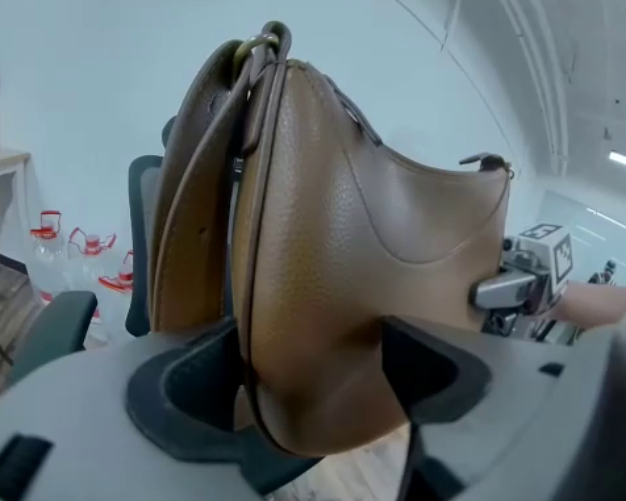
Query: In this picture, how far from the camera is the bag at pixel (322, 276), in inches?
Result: Somewhere near 2.9 in.
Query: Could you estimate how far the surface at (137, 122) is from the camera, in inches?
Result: About 20.8 in from the camera.
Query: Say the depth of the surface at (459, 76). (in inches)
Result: The depth is 35.3 in.
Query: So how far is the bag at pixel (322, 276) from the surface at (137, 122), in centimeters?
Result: Around 97.8 cm, point to point.
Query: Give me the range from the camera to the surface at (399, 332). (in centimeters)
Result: The camera is 7.3 cm from the surface at (399, 332).
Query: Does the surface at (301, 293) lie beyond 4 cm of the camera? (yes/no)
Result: yes
